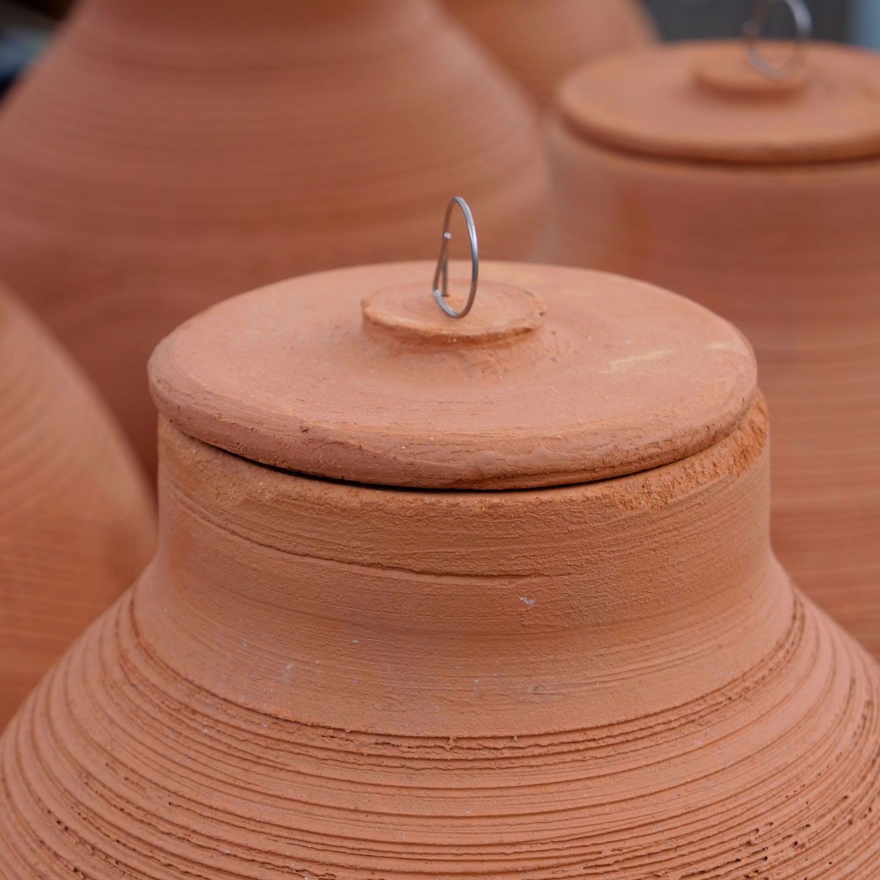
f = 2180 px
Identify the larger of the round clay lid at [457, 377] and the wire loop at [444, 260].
round clay lid
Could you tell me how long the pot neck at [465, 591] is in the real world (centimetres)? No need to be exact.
21
